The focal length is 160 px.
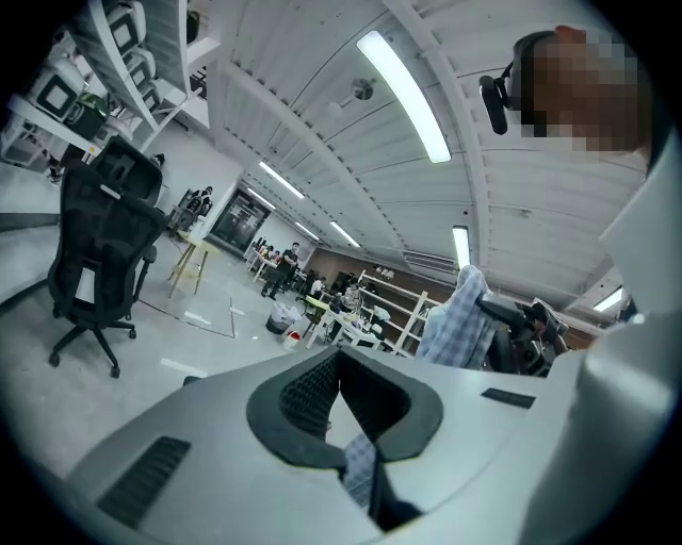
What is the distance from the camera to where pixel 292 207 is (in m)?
4.849

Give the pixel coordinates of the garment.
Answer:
[457,318]

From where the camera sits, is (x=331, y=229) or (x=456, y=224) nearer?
(x=456, y=224)

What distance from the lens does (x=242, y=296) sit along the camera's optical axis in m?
2.791

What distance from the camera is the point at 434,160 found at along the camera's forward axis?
116.9 cm

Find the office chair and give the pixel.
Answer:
[100, 246]

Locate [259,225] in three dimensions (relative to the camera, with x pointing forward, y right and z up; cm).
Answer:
(469.8, -255.7, 138.4)

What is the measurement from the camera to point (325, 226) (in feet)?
16.430

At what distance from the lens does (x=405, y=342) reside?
3.391 metres

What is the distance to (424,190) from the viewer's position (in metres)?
2.001

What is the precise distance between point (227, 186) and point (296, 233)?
253.1 centimetres

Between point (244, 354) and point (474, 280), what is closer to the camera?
point (474, 280)

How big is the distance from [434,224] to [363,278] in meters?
2.664

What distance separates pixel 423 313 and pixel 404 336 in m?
0.710

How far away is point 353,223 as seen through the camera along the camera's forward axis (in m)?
4.310

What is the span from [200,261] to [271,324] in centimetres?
237.7

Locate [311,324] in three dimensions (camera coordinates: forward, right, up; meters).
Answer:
(2.813, -0.516, -1.021)

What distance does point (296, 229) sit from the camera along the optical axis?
5167 mm

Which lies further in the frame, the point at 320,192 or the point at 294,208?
the point at 294,208
